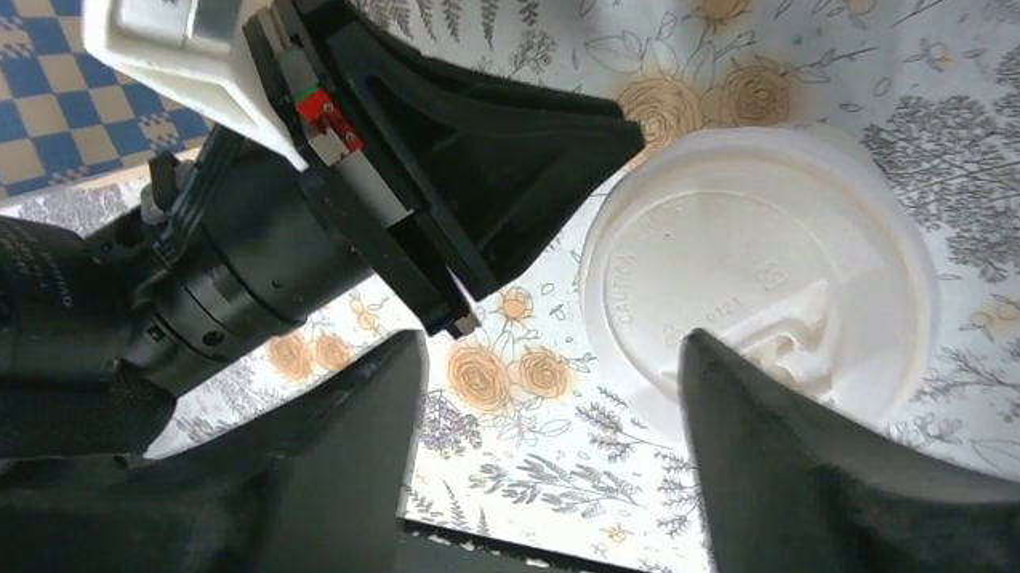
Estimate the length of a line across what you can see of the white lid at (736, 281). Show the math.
True span ≈ 8.6 cm
Opposite edges: (581, 294), (931, 265)
Span in the image = √((931 − 581)² + (294 − 265)²) = 351 px
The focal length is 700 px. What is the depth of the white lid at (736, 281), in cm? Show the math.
Depth = focal length × true span / span in the image = 700 × 8.6 / 351 = 17.2 cm
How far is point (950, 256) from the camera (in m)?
0.252
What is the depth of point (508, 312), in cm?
35.4
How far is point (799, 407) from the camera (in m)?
0.097
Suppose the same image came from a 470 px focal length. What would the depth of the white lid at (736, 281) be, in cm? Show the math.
Depth = focal length × true span / span in the image = 470 × 8.6 / 351 = 11.5 cm
